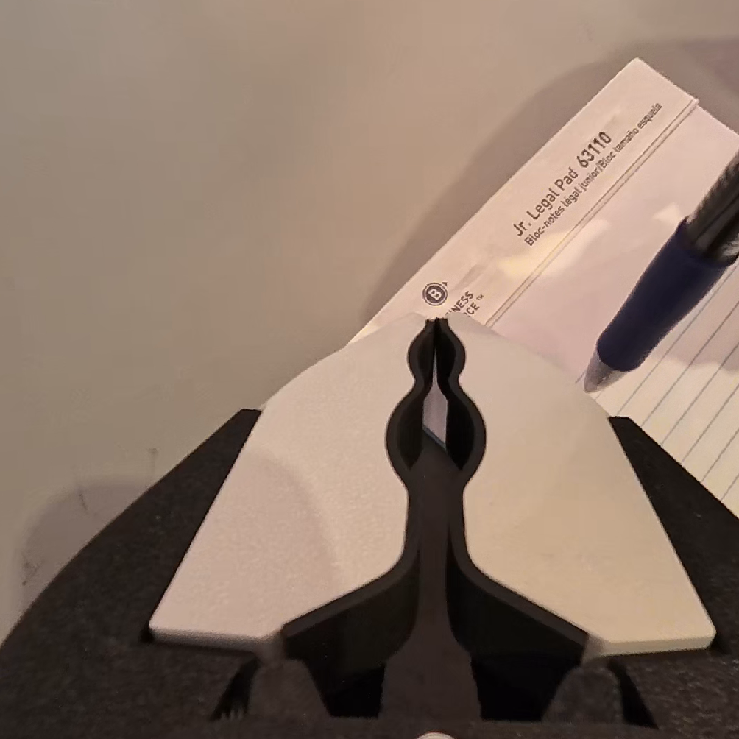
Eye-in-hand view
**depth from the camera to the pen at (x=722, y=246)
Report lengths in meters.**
0.090 m

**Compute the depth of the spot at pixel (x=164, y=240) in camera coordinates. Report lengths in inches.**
6.2 in

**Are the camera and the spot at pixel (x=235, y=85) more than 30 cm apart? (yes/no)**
No

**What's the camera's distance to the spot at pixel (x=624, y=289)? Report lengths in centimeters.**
15.2 cm

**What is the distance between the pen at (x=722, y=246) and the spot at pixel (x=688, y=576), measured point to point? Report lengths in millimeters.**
54 mm

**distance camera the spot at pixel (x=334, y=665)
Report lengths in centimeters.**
7.1 cm

